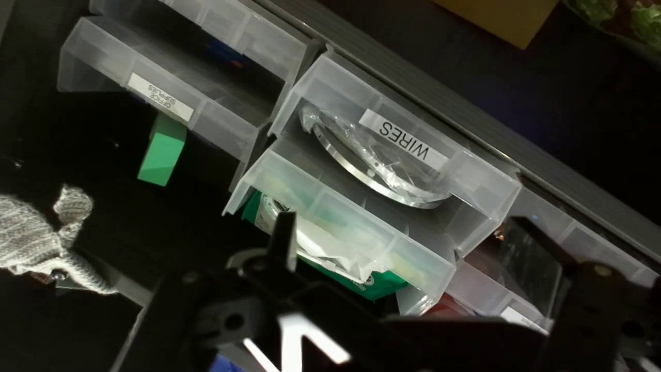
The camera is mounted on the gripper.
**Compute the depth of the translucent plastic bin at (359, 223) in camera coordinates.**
about 43.7 cm

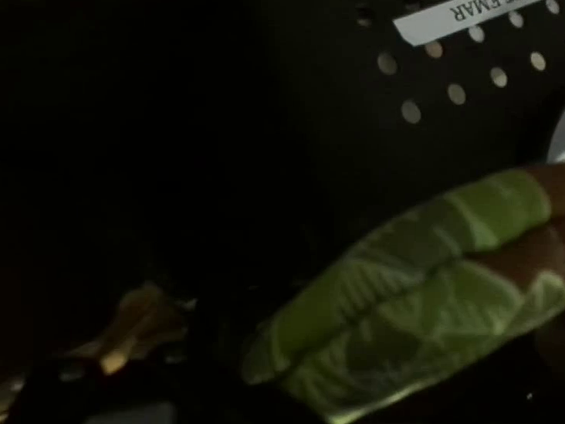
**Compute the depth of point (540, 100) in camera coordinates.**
about 21.7 cm

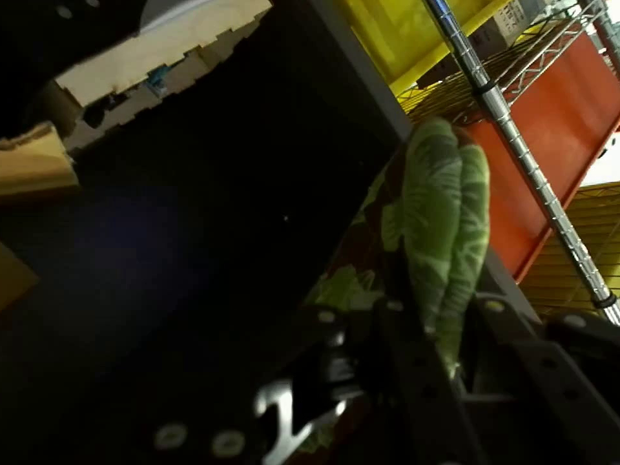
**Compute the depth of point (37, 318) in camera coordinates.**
about 62.3 cm

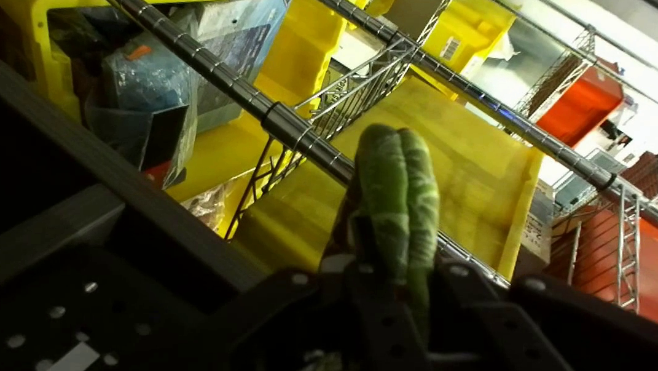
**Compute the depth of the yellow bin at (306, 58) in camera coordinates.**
about 94.6 cm

